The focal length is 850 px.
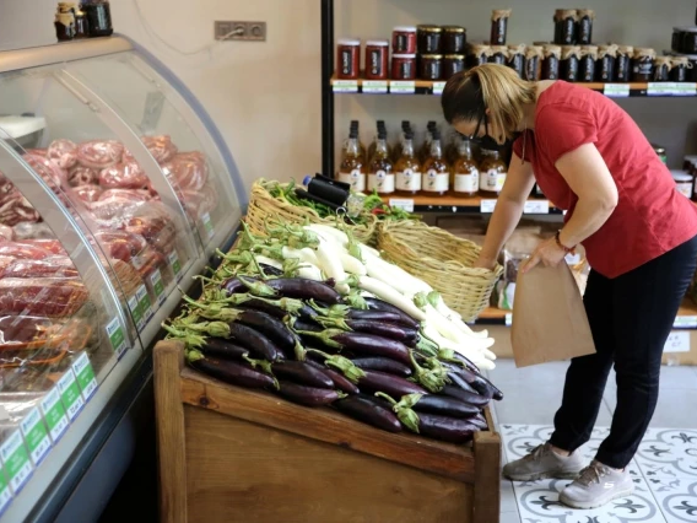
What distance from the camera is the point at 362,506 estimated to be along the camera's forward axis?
2002 millimetres

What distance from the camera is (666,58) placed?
4.15 m

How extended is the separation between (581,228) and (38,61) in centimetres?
168

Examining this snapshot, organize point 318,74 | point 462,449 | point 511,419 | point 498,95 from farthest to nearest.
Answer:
1. point 318,74
2. point 511,419
3. point 498,95
4. point 462,449

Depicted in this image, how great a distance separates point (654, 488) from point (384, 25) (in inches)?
104

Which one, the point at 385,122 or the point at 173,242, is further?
the point at 385,122

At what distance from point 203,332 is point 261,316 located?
16 centimetres

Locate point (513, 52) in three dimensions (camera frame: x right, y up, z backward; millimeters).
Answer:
(792, 1004, -4087)

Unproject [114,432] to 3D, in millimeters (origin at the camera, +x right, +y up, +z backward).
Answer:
(-543, -398, -1978)

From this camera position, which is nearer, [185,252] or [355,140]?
[185,252]

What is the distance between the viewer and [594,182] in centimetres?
255

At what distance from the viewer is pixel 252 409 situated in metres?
1.93

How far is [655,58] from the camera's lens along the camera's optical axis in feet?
13.7

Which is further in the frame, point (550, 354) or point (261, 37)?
point (261, 37)

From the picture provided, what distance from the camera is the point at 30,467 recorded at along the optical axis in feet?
5.41

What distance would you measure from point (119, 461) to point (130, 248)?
686mm

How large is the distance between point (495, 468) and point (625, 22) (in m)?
3.33

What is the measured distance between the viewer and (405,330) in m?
2.13

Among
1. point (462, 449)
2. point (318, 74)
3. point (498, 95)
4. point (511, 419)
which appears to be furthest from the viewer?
point (318, 74)

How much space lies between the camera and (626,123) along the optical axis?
8.95 feet

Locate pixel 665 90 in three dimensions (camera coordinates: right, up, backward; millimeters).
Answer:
(1525, 823, -4096)

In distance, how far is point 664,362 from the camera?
451 centimetres

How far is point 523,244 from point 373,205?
1.40 metres
